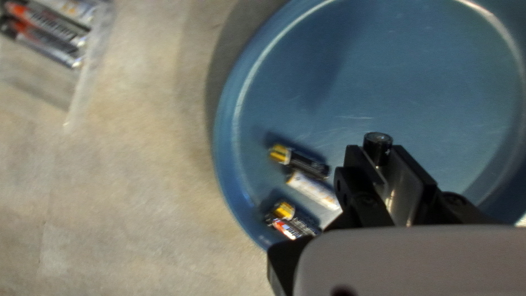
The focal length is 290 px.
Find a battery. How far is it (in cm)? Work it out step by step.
Location: (377, 143)
Edges: (363, 144), (389, 152)
Span in pixels = √((389 − 363)² + (152 − 144)²) = 27 px
Actual span ≈ 1.3 cm
Distance from the camera = focal length × actual span / span in pixels = 290 × 1.3 / 27 = 14.0 cm
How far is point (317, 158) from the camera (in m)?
0.233
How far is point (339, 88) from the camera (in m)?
0.210
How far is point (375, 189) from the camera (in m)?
0.122
